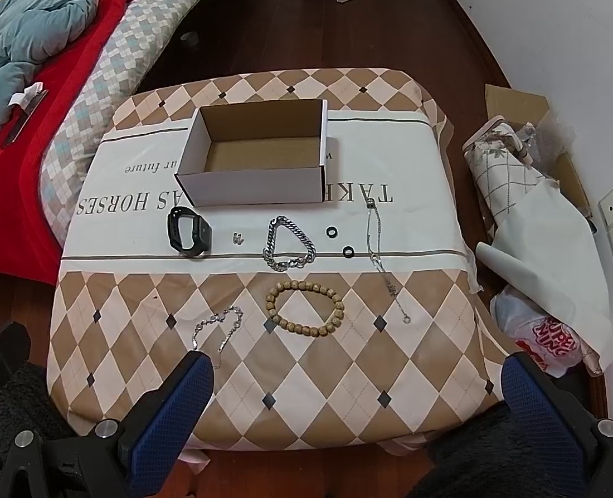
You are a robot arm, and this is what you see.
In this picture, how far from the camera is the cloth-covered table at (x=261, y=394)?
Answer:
13.5 in.
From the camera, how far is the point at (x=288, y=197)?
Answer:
16.9 in.
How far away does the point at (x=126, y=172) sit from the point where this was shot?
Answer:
19.4 in.
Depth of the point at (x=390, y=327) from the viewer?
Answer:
14.4 in.
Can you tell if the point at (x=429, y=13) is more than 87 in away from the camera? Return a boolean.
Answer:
False
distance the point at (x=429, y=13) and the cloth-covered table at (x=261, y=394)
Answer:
77.7 in.
